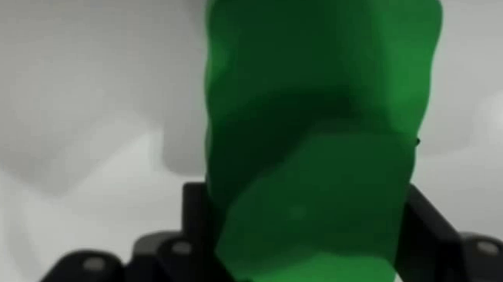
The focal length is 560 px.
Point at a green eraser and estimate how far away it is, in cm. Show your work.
Location: (320, 42)
Edges: (207, 155), (414, 160)
Apparent span = sqrt((414 - 207)^2 + (160 - 155)^2) = 207 px
Physical span ≈ 5.2 cm
Depth = focal length * physical span / apparent span = 560 * 5.2 / 207 = 14.1 cm
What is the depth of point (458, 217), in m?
0.27
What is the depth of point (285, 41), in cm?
12.8
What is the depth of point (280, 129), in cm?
13.6
